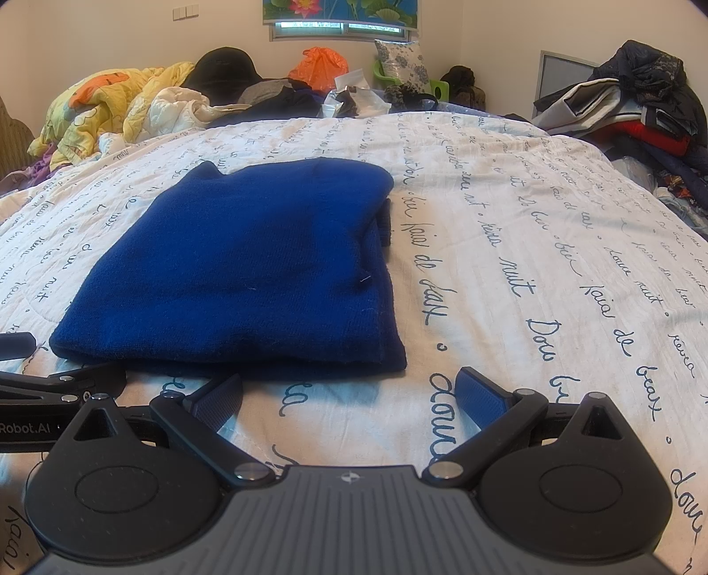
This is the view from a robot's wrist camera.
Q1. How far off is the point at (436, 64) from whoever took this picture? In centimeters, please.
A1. 227.1 centimeters

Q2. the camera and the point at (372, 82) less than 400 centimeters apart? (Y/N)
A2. Y

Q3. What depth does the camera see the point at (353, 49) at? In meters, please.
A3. 1.979 meters

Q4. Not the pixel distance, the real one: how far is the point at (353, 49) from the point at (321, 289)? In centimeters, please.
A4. 259.8 centimeters

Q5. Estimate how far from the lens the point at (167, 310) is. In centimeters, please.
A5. 15.8 centimeters

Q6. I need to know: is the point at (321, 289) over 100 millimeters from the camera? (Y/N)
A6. Y

